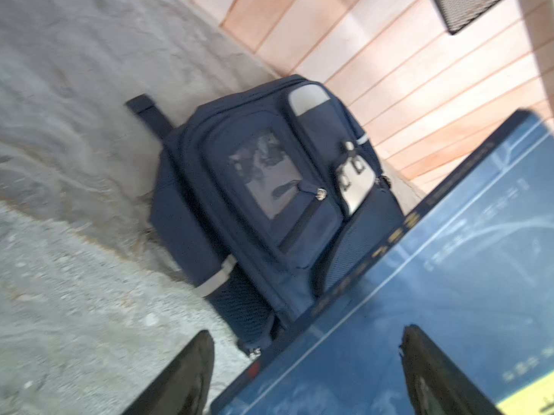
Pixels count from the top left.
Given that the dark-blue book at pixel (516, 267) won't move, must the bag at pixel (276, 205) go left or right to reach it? right
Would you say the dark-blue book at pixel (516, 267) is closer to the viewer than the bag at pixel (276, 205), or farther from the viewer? closer
